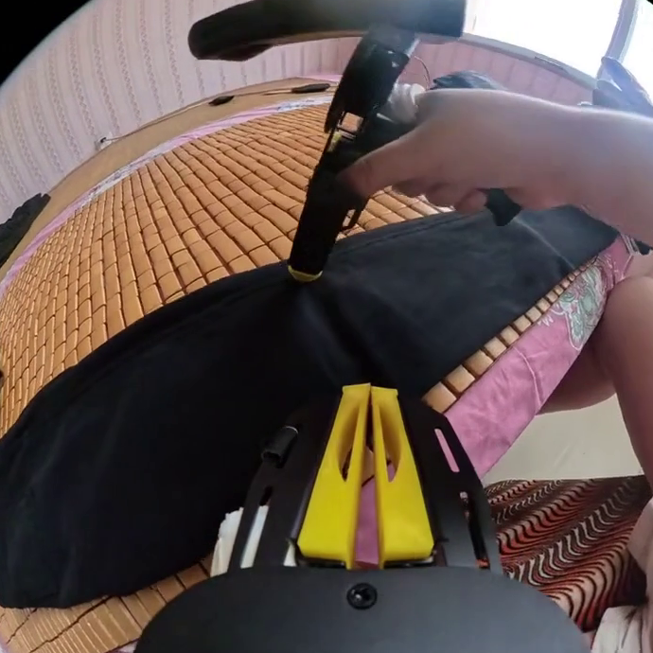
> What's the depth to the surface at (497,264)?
Depth: 238 mm.
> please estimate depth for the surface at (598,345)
It's about 244 mm away.
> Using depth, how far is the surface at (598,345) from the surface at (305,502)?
~422 mm
